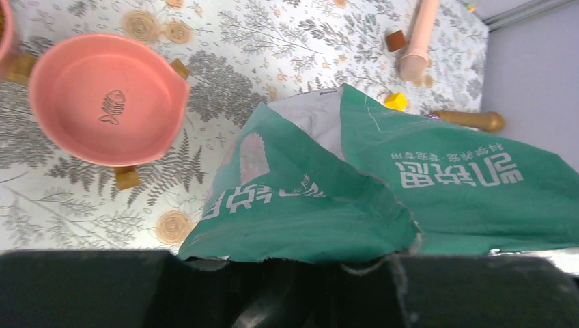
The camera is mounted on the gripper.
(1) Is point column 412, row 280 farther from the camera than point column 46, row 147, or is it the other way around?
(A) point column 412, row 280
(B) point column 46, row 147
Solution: B
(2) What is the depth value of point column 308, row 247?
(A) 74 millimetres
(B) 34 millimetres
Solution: A
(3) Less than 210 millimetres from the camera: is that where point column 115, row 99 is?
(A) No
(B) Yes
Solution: A
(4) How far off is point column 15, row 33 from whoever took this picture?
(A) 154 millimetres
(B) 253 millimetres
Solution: B
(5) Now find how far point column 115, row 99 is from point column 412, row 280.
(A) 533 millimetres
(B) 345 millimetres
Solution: B
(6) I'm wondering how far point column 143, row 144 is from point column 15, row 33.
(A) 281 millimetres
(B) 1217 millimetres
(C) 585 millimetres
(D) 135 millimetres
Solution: D
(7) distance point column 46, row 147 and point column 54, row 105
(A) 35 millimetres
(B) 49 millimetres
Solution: B
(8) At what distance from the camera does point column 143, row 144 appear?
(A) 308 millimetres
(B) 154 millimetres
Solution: A
